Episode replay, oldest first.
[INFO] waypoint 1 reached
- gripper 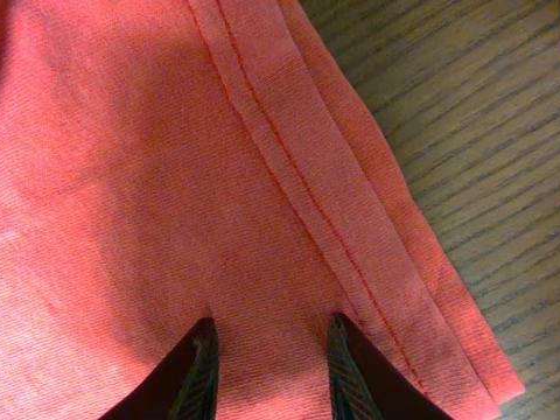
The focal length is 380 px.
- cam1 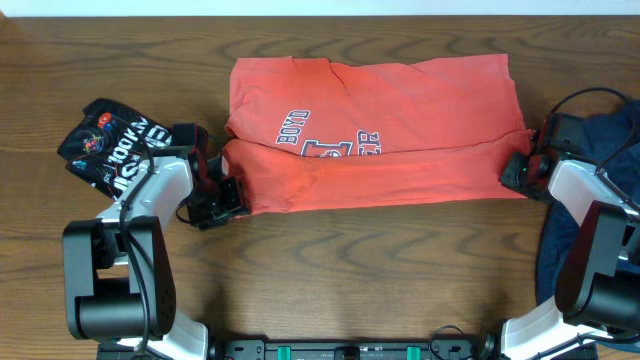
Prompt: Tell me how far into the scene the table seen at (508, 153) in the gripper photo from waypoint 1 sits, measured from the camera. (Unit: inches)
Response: about 3.6 inches

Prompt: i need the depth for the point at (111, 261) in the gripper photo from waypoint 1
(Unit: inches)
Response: about 3.7 inches

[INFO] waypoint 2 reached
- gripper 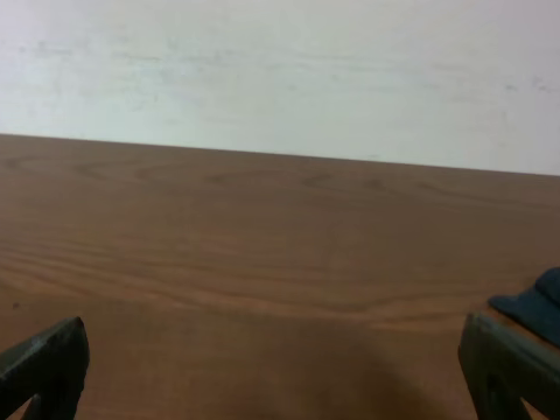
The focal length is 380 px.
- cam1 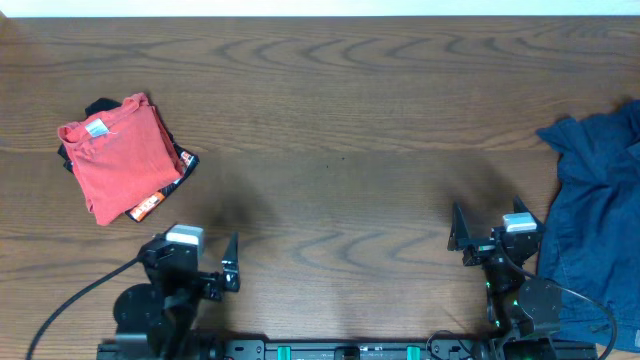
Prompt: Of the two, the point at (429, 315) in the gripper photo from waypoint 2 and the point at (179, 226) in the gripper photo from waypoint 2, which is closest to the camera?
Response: the point at (429, 315) in the gripper photo from waypoint 2

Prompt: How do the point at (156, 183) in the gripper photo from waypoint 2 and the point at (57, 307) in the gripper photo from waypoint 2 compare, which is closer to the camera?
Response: the point at (57, 307) in the gripper photo from waypoint 2

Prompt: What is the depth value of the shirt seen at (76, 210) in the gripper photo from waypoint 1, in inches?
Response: about 3.7 inches

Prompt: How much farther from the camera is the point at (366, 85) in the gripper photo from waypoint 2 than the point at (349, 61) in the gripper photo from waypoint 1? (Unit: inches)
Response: 17.8 inches

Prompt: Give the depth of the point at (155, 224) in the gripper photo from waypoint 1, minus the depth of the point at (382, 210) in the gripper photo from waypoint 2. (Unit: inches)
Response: -15.0 inches

